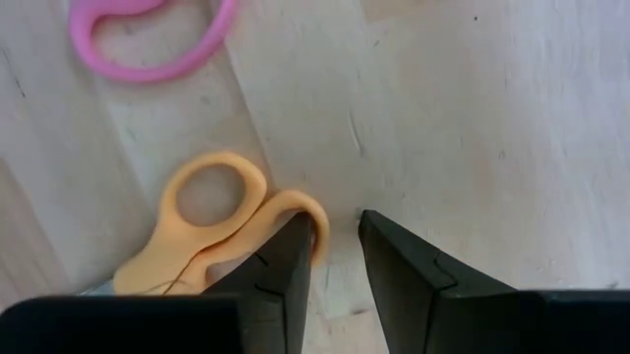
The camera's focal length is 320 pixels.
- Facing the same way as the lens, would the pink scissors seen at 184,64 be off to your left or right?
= left
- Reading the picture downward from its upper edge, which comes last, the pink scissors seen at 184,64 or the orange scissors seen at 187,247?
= the orange scissors
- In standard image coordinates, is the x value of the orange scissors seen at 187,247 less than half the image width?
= yes
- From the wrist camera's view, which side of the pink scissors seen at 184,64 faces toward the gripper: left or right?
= right
